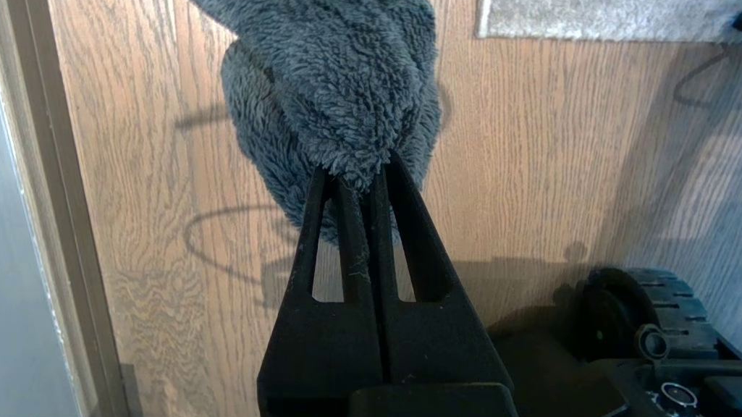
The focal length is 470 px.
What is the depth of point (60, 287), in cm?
47.9
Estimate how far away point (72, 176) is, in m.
0.481
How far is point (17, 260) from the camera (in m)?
0.425
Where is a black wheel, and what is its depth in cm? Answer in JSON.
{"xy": [634, 297], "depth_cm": 46.5}
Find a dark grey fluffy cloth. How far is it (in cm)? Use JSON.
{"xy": [329, 84], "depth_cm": 11.3}
